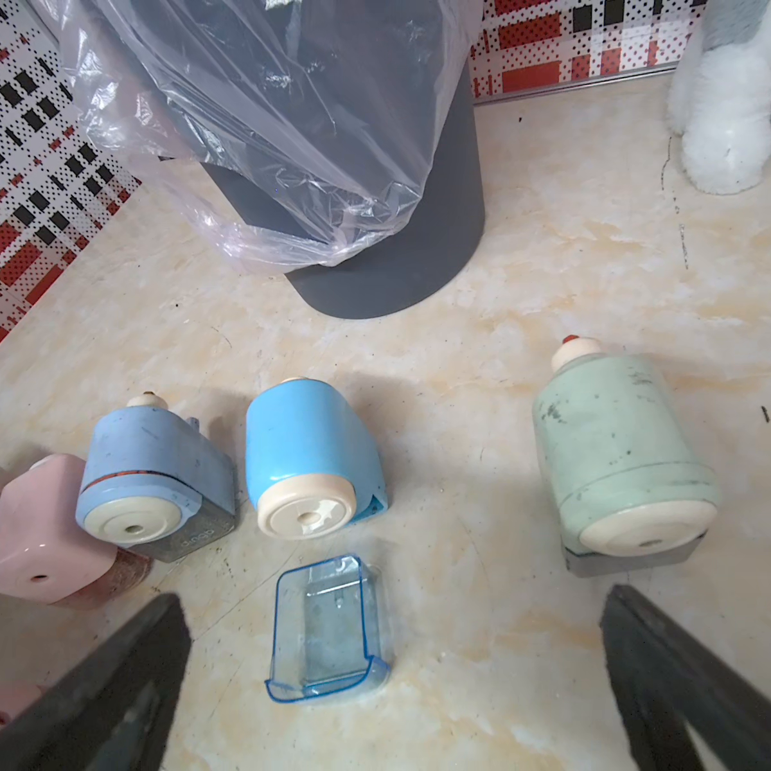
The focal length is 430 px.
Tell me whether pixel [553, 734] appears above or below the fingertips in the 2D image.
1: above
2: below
2: below
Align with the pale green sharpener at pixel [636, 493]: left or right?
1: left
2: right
2: right
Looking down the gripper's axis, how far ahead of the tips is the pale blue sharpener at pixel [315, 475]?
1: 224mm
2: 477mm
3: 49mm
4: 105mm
4: 105mm
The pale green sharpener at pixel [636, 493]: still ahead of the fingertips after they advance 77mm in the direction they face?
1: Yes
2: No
2: No
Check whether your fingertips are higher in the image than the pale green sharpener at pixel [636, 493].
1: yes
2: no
2: no
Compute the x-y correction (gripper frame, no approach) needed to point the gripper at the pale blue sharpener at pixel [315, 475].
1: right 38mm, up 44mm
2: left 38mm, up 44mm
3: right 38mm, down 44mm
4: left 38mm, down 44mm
4: left 38mm, down 44mm
